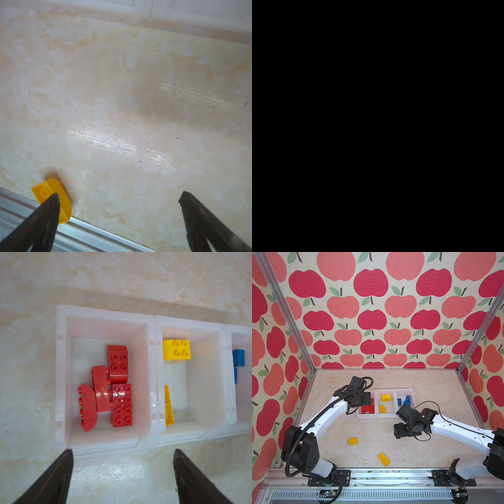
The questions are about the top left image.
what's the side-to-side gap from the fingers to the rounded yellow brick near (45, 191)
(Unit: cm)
Roughly 10.5 centimetres to the left for the rounded yellow brick near (45, 191).
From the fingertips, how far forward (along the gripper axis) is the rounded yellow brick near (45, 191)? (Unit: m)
Approximately 0.077 metres.
